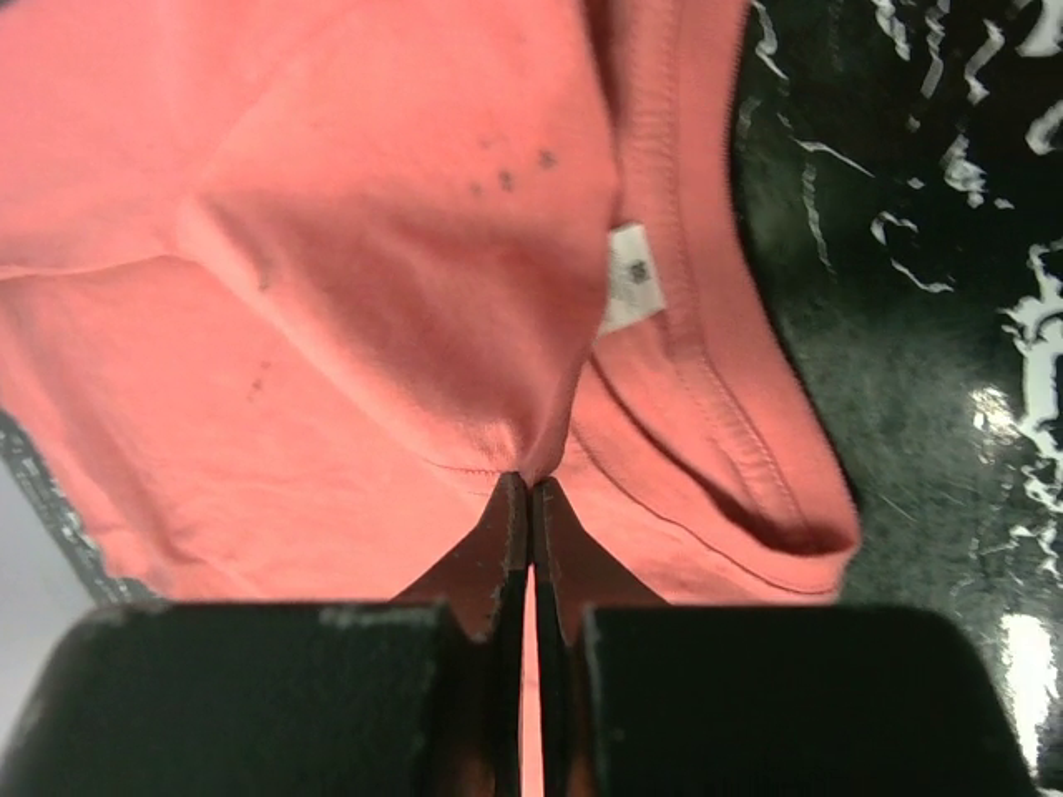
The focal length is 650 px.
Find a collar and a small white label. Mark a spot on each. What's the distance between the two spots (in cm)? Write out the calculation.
Collar: pixel (713, 382), depth ≈ 18.9 cm
Small white label: pixel (628, 276), depth ≈ 18.9 cm
Gap across the image ≈ 3.9 cm
Depth gap = 18.9 − 18.9 = 0.0 cm
Distance = √(gap across the image² + depth gap²) = √(3.9² + 0.0²) = 3.9 cm
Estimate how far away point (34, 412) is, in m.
0.523
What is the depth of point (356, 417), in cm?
29.2
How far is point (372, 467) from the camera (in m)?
0.303
